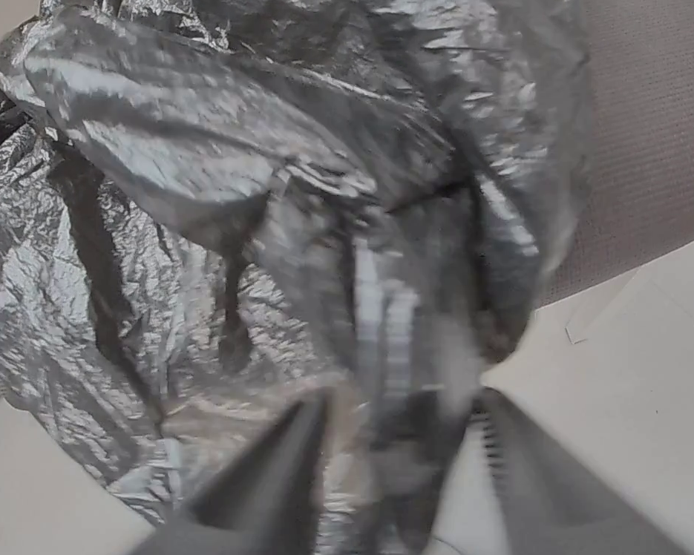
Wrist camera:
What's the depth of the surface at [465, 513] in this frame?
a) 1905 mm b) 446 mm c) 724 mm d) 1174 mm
b) 446 mm
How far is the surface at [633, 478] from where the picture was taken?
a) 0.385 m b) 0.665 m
a) 0.385 m
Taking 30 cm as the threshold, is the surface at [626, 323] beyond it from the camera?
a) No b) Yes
b) Yes
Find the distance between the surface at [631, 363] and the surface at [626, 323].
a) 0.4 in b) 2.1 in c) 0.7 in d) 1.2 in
b) 2.1 in
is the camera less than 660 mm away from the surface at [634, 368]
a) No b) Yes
b) Yes
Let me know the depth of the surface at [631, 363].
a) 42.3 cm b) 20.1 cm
a) 42.3 cm
